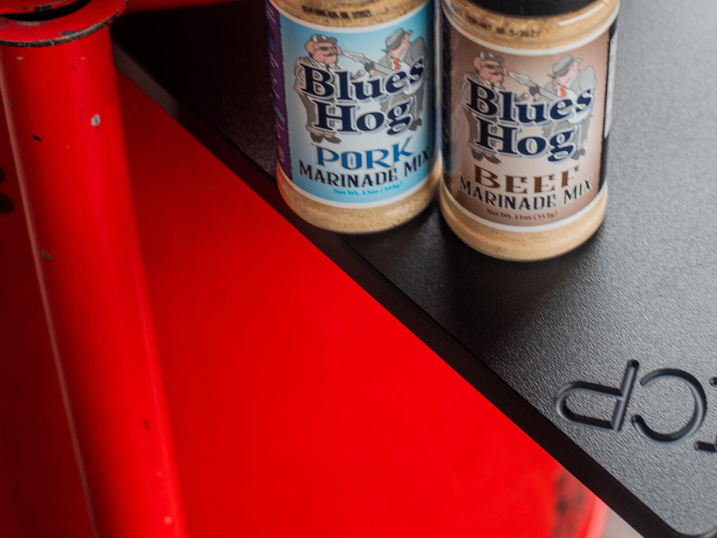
> What's the bottle label at x=526, y=127's width?
A. 2.6in
B. 1.5in
A
> Before the grasp: does the letter c cutout at x=696, y=407 fit within a 0.5in grip aperture?
A. Yes
B. No
B
> Distance of the plastic spice bottle at x=528, y=61 from the lens?
A. 26.9in
B. 117.1in
C. 56.1in
D. 244.3in
A
